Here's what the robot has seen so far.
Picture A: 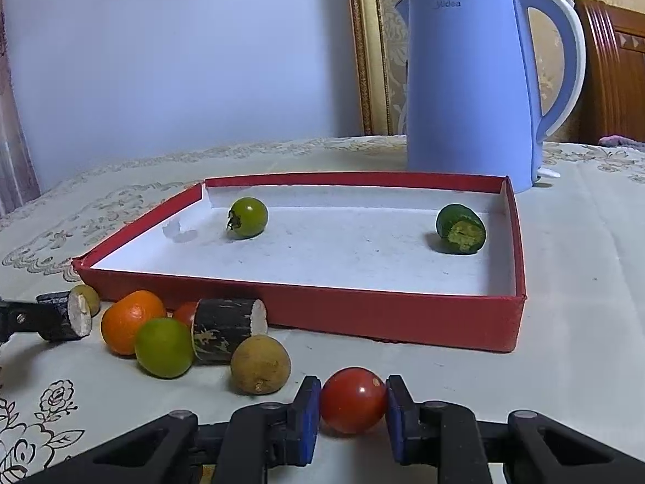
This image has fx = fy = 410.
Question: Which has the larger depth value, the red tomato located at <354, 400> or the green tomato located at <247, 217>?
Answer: The green tomato.

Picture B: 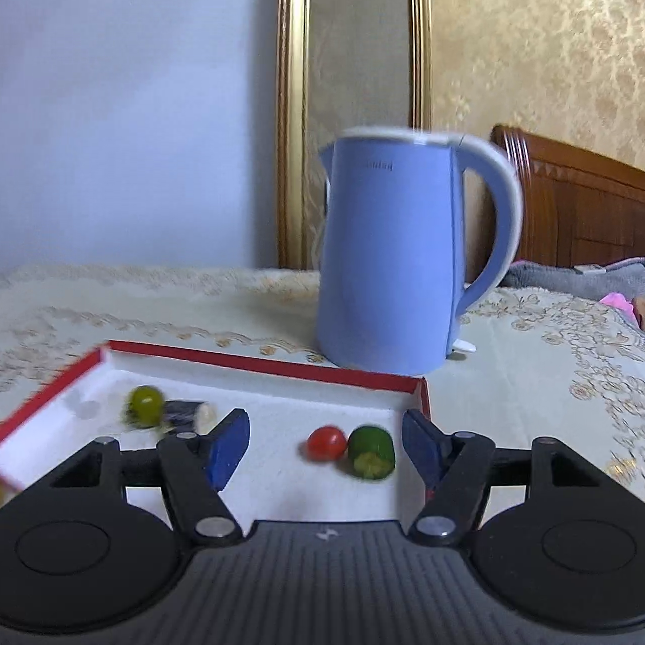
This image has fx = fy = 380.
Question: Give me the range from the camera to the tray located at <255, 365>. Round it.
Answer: 13 inches.

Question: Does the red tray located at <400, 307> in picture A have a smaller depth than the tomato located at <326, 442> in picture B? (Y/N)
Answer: Y.

